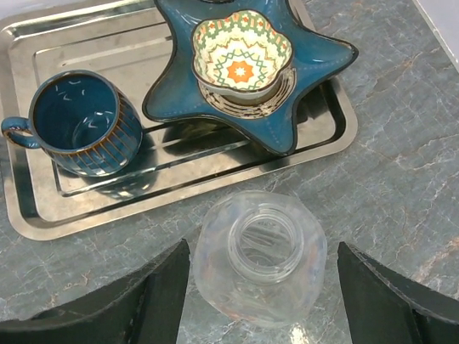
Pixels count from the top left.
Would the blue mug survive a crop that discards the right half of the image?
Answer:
yes
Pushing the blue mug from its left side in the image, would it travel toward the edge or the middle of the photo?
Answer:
the middle
